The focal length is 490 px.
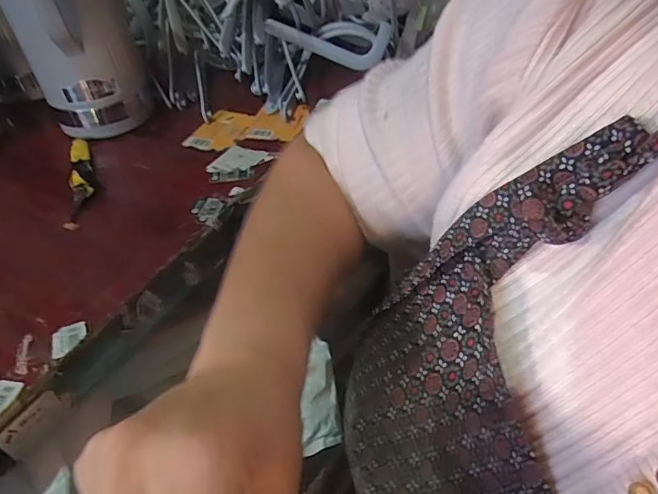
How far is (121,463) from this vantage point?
145 millimetres

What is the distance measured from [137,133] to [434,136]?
0.53 m

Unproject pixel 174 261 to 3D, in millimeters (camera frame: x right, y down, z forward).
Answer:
(-159, 15, 499)

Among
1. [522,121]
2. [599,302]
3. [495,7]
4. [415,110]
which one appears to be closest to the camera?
[599,302]

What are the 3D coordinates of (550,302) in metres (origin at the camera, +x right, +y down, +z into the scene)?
(0.088, 0.022, 0.194)

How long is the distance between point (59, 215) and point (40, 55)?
0.665 ft

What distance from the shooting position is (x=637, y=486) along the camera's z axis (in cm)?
16.0

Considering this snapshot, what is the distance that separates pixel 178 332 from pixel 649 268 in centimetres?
56.9

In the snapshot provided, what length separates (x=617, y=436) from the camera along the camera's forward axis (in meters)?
0.17

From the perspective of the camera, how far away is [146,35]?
2.642 ft

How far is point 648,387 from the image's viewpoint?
16.4 cm

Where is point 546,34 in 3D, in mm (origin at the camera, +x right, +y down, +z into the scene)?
(85, -83, 193)

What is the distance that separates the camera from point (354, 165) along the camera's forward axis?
1.028ft

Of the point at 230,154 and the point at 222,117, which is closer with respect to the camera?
the point at 230,154

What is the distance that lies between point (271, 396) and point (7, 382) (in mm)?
314

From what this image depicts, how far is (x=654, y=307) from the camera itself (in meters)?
0.16

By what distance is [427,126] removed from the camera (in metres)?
0.27

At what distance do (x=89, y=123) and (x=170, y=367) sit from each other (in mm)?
348

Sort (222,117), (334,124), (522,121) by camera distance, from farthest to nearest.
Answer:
(222,117) → (334,124) → (522,121)

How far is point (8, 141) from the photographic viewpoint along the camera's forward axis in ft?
2.25

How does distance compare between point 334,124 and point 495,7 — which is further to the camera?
point 334,124

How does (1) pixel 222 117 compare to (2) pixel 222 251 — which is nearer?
(2) pixel 222 251
